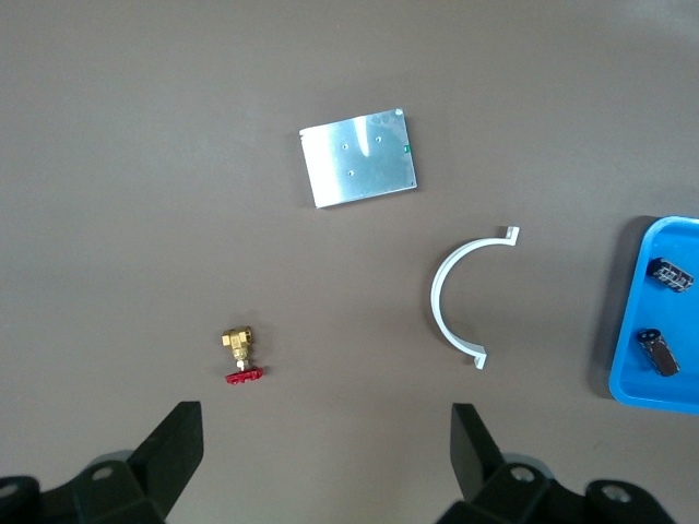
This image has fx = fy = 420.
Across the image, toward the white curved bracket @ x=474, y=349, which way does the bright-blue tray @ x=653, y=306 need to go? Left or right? left
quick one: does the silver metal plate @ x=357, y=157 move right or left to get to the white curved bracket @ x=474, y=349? right
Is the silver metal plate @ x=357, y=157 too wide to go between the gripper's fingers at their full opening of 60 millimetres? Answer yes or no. yes
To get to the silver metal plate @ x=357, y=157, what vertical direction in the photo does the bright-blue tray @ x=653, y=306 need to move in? up
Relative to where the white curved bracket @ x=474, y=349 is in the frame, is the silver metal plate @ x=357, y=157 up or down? up
